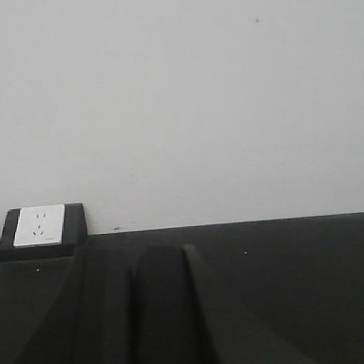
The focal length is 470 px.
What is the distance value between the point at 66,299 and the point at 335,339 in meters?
0.523

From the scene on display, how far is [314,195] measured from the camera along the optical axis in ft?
2.956

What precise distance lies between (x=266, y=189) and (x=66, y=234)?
377 millimetres

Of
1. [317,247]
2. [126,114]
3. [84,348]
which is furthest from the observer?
[126,114]

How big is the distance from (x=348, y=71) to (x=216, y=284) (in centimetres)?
81.7

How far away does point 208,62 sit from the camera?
32.50 inches

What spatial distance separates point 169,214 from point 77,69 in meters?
0.321

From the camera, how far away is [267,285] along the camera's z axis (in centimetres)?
68.0

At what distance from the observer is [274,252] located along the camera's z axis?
77.8 cm

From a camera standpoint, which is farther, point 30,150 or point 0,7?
point 30,150

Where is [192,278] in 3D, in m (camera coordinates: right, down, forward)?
(0.002, 0.021, 0.104)

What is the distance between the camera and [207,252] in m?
0.798

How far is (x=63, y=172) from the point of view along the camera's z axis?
870 millimetres

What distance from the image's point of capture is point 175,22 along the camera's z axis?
80.5cm

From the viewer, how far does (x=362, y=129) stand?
2.853ft

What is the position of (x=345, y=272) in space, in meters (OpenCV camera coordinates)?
(0.229, 0.127, 0.704)

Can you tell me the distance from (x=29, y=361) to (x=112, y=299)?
0.071 ft

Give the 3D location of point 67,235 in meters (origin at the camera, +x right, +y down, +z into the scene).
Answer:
(-0.202, 0.097, 0.825)

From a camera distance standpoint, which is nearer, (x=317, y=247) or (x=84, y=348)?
(x=84, y=348)

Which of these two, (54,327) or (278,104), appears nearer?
(54,327)

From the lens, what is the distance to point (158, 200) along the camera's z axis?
0.894 meters

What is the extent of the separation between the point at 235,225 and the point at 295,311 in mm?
297

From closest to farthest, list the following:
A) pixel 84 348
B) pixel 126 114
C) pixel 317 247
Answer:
pixel 84 348 < pixel 317 247 < pixel 126 114
